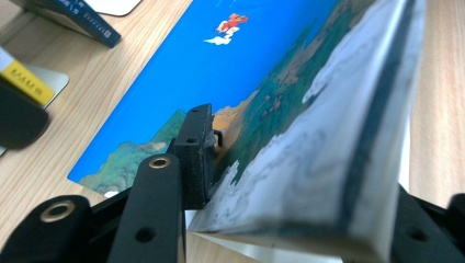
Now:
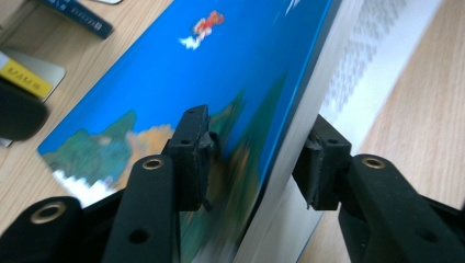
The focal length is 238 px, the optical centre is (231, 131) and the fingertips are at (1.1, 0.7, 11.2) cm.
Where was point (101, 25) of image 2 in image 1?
[110, 33]
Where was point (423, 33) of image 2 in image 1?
[424, 43]
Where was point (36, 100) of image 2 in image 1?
[37, 105]
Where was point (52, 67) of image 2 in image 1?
[53, 74]
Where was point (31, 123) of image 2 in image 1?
[31, 129]
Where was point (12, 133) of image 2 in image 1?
[10, 139]
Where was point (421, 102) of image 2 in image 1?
[435, 100]
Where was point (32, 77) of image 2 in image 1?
[35, 81]
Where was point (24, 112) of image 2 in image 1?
[25, 116]
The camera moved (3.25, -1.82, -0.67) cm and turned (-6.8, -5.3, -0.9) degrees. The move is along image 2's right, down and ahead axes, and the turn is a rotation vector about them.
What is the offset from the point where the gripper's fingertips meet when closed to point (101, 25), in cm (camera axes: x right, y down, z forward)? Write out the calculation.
In image 1: (110, 33)
Lens distortion: small
Corrected for the turn = (110, 33) rotated by (6.8, 5.3, 0.9) degrees = (132, 1)
Disparity in x = 132 - 101 = 31 px
Pixels from centre = 132 - 231 = -99 px
Depth = (focal length × move right - pixels from centre × move ahead) / disparity = (238 × 3.25 - (-99) × (-0.67)) / 31 = (773.5 - 66.33) / 31 = 707.17 / 31 = 22.8 cm
Right of the camera ≈ -12.6 cm
Down from the camera ≈ -10.2 cm
From the fingertips = (right, down, depth) - fingertips = (-12.6, -10.2, 22.8) - (1.1, 0.7, 11.2) = (-13.7, -10.9, 11.6) cm
Would closing now pinch that exact spot? no
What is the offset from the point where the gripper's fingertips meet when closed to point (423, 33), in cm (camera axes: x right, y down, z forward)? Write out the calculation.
In image 1: (424, 43)
Lens distortion: small
Corrected for the turn = (424, 43) rotated by (6.8, 5.3, 0.9) degrees = (478, 3)
Disparity in x = 478 - 423 = 55 px
Pixels from centre = 478 - 231 = 247 px
Depth = (focal length × move right - pixels from centre × move ahead) / disparity = (238 × 3.25 - 247 × (-0.67)) / 55 = (773.5 - (-165.49)) / 55 = 938.99 / 55 = 17.1 cm
Right of the camera ≈ 14.0 cm
Down from the camera ≈ -7.1 cm
From the fingertips = (right, down, depth) - fingertips = (14.0, -7.1, 17.1) - (1.1, 0.7, 11.2) = (12.9, -7.8, 5.9) cm
Would closing now pinch that exact spot? no
